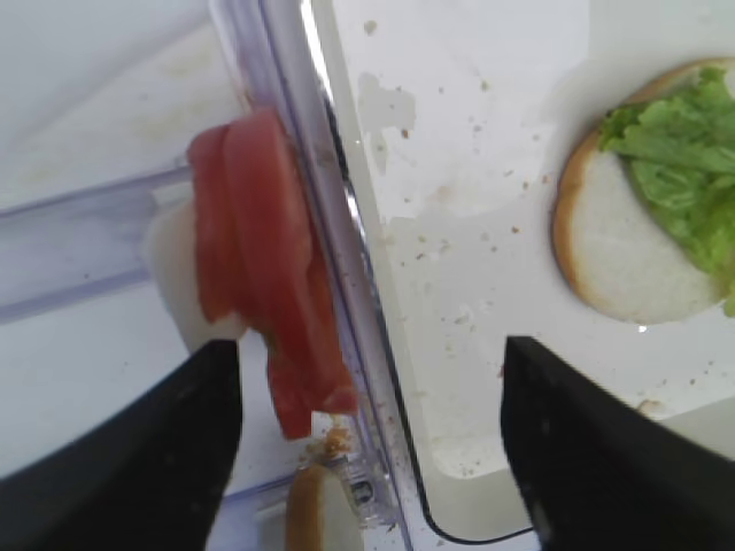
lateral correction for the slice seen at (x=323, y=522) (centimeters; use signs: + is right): -1.5
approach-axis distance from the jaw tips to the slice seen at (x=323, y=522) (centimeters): 3.2
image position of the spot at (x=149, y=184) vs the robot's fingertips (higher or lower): higher
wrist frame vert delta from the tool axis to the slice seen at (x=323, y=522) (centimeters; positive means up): -7.5
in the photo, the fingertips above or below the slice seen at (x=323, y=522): above
